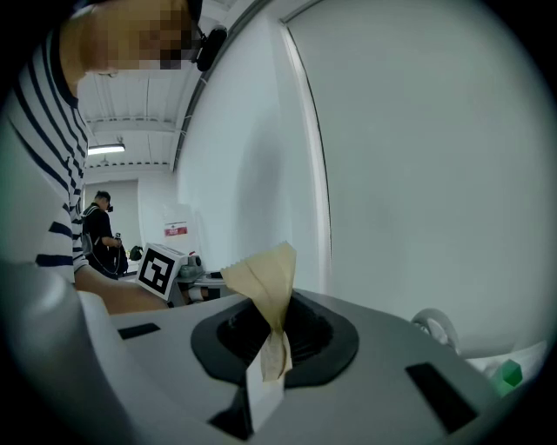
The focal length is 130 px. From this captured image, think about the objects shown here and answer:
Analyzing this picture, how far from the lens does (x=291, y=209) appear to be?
304mm

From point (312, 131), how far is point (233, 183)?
1.131ft

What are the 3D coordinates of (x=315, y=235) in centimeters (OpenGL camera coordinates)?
(10.9, -3.6, -38.8)

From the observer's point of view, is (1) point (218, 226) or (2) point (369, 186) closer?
(2) point (369, 186)

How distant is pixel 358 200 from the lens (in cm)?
32.6

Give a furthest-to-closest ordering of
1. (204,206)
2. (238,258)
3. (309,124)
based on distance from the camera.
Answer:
(204,206), (238,258), (309,124)

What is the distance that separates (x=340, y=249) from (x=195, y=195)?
3.864 ft

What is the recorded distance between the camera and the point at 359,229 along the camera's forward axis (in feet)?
1.088

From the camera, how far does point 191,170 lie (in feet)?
3.723

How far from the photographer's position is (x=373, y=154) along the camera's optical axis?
0.280m

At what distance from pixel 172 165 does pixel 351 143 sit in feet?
12.395

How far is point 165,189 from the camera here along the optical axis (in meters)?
2.760

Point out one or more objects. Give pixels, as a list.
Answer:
- creased tan paper [261,277]

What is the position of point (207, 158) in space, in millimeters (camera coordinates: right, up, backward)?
(-457, 413, -729)

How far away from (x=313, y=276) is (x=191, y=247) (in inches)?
39.92

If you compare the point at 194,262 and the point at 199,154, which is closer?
the point at 194,262

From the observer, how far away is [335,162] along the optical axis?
0.359 metres

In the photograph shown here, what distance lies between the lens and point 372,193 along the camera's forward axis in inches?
11.69
